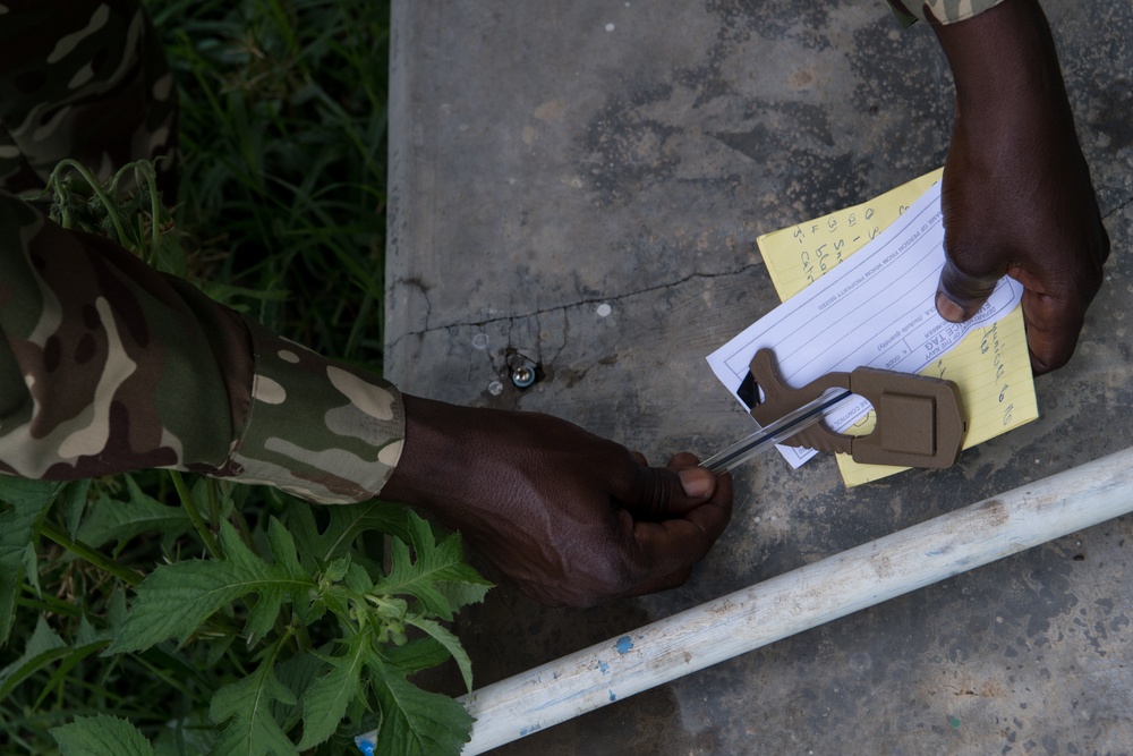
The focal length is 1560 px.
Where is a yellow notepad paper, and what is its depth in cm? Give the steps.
Pixel: (965, 364)
Edge pixels: (807, 221), (1018, 425)
Span in the image = sqrt((1018 - 807)**2 + (425 - 221)**2) = 293 px
Real span ~ 13.0 cm
Depth = focal length * real span / span in the image = 1560 * 13.0 / 293 = 69.2 cm
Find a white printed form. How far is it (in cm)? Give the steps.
Pixel: (865, 315)
Edge pixels: (729, 390), (1005, 277)
Span in the image = sqrt((1005 - 729)**2 + (390 - 277)**2) = 298 px
Real span ~ 13.6 cm
Depth = focal length * real span / span in the image = 1560 * 13.6 / 298 = 71.2 cm
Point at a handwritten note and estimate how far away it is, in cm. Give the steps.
Pixel: (891, 334)
Edge pixels: (759, 244), (1036, 405)
Span in the image = sqrt((1036 - 759)**2 + (405 - 244)**2) = 320 px
Real span ~ 14.5 cm
Depth = focal length * real span / span in the image = 1560 * 14.5 / 320 = 70.7 cm
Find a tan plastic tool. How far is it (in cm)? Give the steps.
Pixel: (895, 410)
Edge pixels: (755, 381), (963, 431)
Span in the image = sqrt((963 - 755)**2 + (431 - 381)**2) = 214 px
Real span ~ 9.3 cm
Depth = focal length * real span / span in the image = 1560 * 9.3 / 214 = 67.8 cm
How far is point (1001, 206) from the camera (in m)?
0.640
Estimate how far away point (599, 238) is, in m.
0.768
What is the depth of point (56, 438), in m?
0.600
